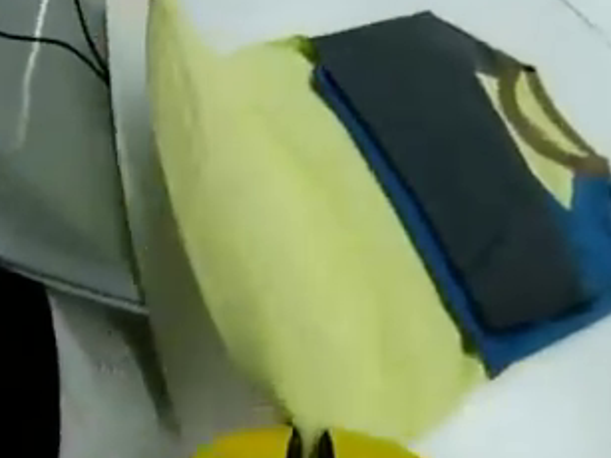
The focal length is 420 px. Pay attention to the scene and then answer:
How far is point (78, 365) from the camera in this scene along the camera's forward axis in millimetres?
246

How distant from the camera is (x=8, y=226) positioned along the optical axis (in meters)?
0.202

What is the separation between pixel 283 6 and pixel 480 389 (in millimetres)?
412

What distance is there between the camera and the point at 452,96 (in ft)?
1.109

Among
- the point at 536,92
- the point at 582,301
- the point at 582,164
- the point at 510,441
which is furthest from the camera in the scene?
the point at 536,92

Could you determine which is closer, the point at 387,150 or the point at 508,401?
the point at 508,401

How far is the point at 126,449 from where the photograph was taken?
0.260 m

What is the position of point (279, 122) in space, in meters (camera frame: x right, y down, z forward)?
(-0.020, -0.084, 0.328)

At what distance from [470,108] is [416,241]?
5.51 inches

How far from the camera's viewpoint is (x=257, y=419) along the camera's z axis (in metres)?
0.236

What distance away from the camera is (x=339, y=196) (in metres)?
0.293

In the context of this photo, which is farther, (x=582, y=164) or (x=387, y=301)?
(x=582, y=164)

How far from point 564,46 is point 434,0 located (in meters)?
0.160

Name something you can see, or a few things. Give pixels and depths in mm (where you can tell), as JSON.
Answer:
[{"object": "garment", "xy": [486, 198], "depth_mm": 292}, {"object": "raised yellow cloth", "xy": [277, 239]}, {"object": "grey panel", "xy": [446, 166], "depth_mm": 306}]

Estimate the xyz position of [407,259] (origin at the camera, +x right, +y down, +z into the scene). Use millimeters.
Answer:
(67, 20, 274)

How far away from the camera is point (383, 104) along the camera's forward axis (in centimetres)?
33.6

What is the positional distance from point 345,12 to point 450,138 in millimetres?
197

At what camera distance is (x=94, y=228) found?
28.3cm
